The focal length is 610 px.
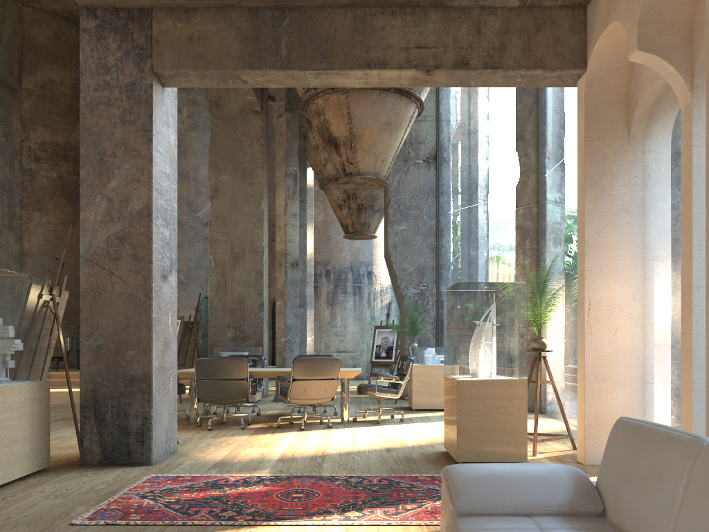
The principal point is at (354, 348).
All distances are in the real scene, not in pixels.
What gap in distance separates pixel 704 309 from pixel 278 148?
346 inches

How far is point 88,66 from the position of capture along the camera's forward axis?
16.8ft

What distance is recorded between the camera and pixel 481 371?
33932 mm

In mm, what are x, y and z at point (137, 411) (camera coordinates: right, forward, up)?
(-1826, 5119, -528)

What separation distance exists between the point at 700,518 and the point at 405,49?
15.0 feet

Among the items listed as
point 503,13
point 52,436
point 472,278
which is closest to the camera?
point 503,13

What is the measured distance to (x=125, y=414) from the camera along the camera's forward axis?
5118 millimetres

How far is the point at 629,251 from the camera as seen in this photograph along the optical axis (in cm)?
516

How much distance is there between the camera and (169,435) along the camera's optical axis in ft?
18.3

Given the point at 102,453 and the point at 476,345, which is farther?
the point at 476,345

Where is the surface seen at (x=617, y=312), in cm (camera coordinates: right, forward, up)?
(224, 517, 30)

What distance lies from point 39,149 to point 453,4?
17.9m

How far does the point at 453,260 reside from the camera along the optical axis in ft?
184

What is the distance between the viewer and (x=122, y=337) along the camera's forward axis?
5.12m

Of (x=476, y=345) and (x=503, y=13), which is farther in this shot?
(x=476, y=345)

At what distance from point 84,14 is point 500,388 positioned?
471cm

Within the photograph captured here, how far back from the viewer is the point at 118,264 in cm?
512

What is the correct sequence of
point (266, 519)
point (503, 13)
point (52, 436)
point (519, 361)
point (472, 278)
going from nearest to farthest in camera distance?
point (266, 519), point (503, 13), point (52, 436), point (472, 278), point (519, 361)

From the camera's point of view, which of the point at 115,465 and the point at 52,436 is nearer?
the point at 115,465

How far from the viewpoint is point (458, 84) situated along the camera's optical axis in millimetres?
5386

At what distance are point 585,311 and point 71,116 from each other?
19.7 m

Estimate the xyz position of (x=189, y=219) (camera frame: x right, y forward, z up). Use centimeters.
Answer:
(-512, 1885, 400)

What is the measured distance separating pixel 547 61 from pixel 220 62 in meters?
2.74
